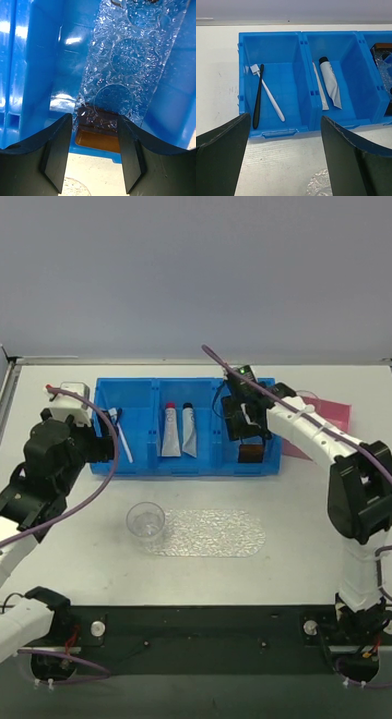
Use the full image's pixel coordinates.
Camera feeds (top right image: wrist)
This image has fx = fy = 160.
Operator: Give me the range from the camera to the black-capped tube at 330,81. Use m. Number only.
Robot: 0.440
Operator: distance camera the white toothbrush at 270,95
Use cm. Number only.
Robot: 41.5
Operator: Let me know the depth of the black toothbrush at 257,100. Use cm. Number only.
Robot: 40.6
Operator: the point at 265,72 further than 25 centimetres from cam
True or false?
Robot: true
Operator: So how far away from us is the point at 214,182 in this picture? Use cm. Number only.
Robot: 8.0
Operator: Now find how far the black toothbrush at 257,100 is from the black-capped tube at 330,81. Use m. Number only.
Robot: 0.202
